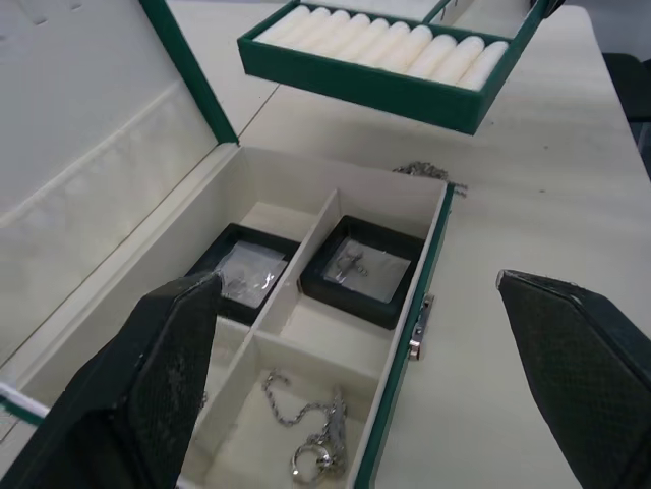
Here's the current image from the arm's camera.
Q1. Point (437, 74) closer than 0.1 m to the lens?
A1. no

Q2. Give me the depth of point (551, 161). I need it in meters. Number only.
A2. 0.370

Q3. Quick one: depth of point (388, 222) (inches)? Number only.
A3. 12.2

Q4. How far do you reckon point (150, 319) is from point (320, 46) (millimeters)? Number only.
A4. 221

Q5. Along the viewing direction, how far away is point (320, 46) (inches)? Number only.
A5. 9.6

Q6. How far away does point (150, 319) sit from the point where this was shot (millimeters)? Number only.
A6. 68

